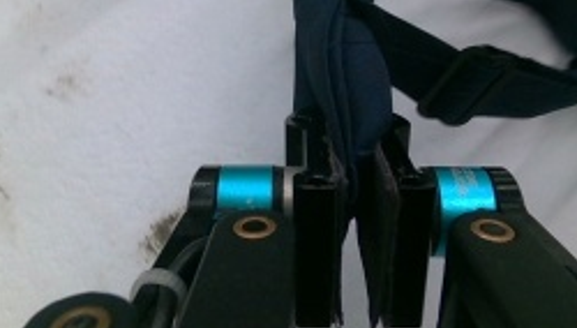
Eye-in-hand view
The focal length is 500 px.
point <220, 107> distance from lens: 16.5 centimeters.
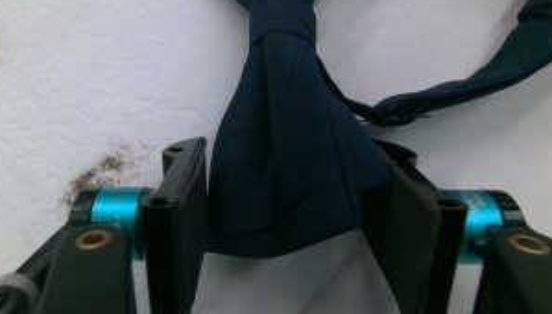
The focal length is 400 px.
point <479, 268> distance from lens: 9.2 centimeters.
